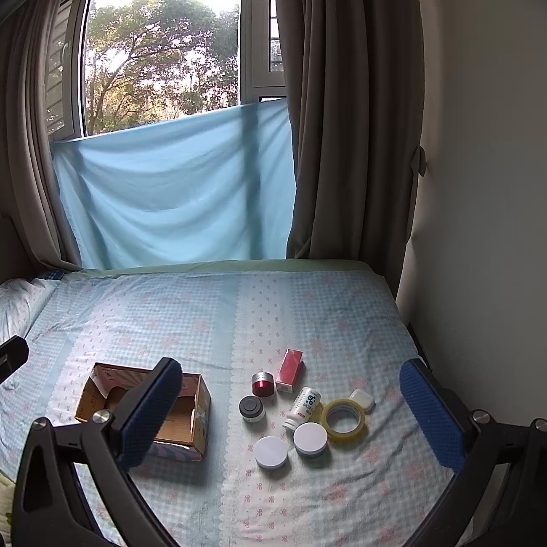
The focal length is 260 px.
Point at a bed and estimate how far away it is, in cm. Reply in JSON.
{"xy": [188, 320], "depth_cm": 77.7}
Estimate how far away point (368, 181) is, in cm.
88.0
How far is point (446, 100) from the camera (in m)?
0.547
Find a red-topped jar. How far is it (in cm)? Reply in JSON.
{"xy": [262, 383], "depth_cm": 56.9}
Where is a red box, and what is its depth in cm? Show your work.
Position in the image: (290, 370)
Endpoints: (282, 392), (295, 349)
Size in pixels = sqrt((295 - 282)^2 + (392 - 349)^2) = 45 px
Physical size ≈ 11.2 cm
Distance = focal length * physical size / size in pixels = 260 * 11.2 / 45 = 64.7 cm
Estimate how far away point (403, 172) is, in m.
0.798
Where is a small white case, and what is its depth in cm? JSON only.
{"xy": [361, 399], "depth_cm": 54.8}
